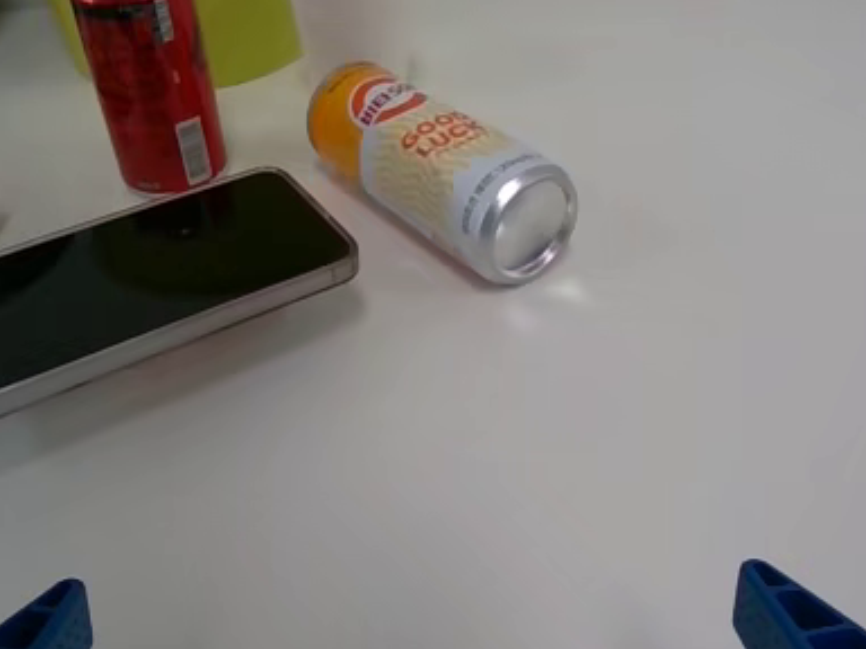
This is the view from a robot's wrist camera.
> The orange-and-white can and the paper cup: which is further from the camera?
the paper cup
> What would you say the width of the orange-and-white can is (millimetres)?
51 millimetres
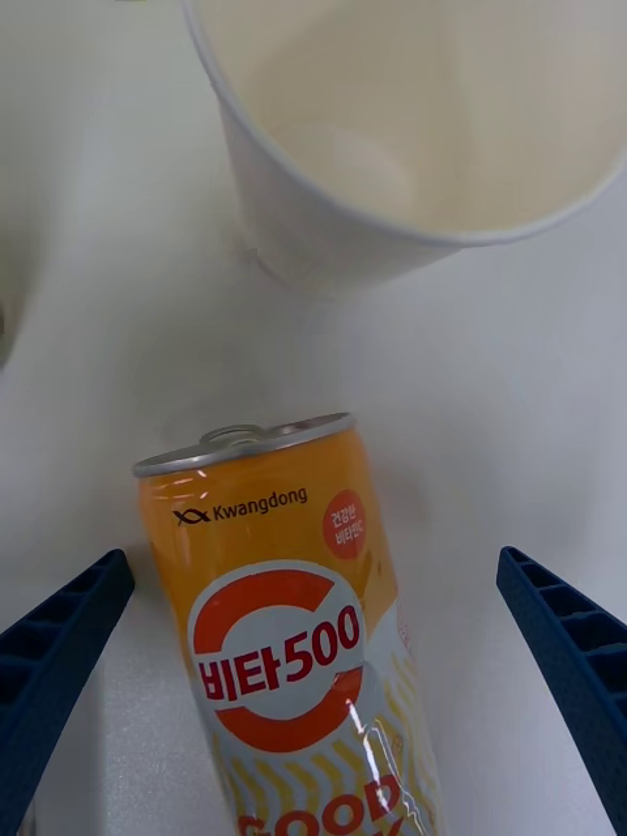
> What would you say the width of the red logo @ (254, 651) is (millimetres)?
33 millimetres
